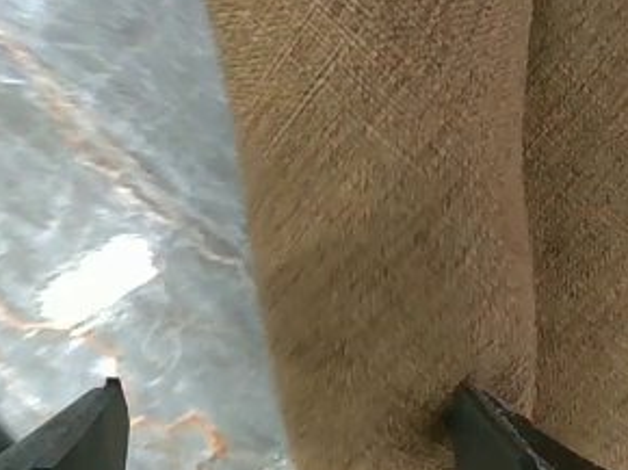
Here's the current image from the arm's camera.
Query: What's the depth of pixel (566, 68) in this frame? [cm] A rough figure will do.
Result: 16 centimeters.
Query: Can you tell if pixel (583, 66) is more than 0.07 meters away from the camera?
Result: Yes.
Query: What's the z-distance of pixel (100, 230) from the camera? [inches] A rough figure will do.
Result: 7 inches.
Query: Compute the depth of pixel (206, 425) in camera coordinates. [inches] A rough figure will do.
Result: 8 inches.
